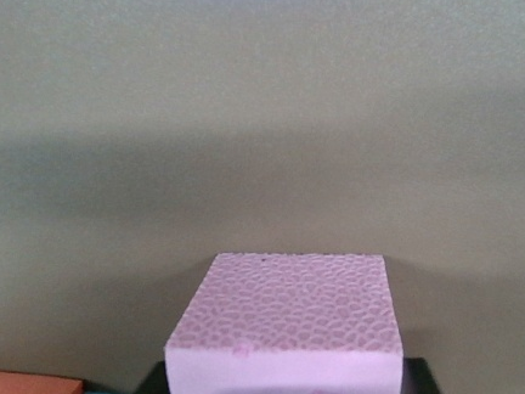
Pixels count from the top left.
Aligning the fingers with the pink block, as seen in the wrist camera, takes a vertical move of 30 millimetres up.
